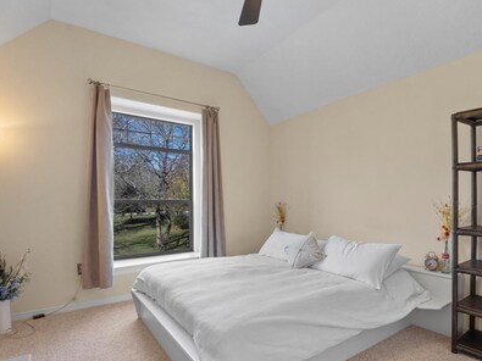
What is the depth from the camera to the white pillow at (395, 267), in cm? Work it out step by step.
Edge pixels: (384, 278), (406, 256)
Actual size parallel to the image plane ≈ 28.0 cm
Size in pixels = √((406 - 384)² + (278 - 256)²) = 31 px
Focal length ≈ 300 px
Depth = focal length × actual size / size in pixels = 300 × 28.0 / 31 = 271.0 cm
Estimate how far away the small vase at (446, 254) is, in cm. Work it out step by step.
Edge pixels: (445, 239), (445, 273)
Actual size parallel to the image plane ≈ 30.6 cm
Size in pixels = 273 - 239 = 34 px
Depth = focal length × actual size / size in pixels = 300 × 30.6 / 34 = 270.0 cm
